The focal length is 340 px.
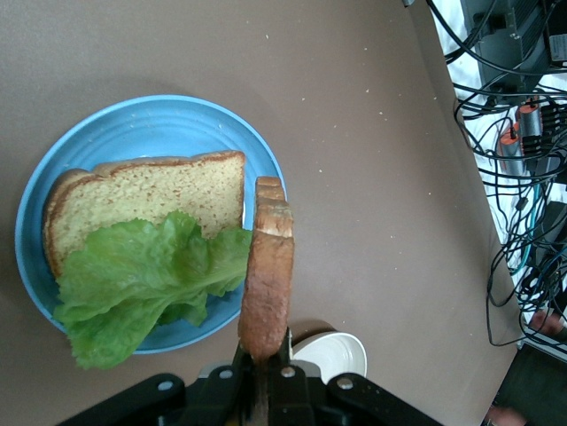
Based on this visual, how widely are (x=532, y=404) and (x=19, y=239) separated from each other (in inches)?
60.24

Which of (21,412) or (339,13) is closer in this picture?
(21,412)

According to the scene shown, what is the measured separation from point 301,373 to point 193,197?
17.6cm

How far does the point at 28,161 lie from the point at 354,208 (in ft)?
1.045

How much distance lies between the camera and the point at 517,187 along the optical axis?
66.9cm

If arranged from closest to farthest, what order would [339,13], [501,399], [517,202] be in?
1. [339,13]
2. [517,202]
3. [501,399]

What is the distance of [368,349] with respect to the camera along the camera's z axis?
0.526m

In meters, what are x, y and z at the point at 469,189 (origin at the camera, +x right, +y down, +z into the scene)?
(0.315, -0.047, 0.589)

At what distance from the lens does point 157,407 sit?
0.333 ft

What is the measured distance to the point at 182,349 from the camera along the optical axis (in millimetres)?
320

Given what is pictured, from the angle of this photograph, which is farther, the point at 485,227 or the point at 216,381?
the point at 485,227

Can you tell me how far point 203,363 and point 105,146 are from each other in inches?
8.81

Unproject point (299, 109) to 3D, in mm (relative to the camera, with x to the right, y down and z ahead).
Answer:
(13, -102, 328)

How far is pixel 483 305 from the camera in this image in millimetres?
795

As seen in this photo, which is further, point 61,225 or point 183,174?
point 183,174

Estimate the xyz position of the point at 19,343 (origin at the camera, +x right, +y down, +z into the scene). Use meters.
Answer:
(-0.186, 0.088, 0.237)

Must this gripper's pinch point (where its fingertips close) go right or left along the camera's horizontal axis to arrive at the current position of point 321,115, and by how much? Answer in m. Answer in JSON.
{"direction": "right", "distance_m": 0.045}

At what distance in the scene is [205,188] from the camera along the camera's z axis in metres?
0.266

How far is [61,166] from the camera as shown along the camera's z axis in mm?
212

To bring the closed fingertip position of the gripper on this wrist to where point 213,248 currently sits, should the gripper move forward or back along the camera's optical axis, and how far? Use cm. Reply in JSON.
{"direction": "forward", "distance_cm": 8.8}

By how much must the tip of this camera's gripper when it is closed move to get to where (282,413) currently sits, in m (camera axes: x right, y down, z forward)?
(0.009, -0.011, -0.075)

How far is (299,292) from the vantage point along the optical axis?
1.302ft

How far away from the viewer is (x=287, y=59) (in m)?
0.305

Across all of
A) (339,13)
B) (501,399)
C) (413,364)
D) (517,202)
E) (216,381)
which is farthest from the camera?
(501,399)

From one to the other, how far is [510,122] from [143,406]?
0.712 meters

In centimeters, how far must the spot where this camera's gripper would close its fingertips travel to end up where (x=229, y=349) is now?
20.9

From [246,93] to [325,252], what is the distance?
202mm
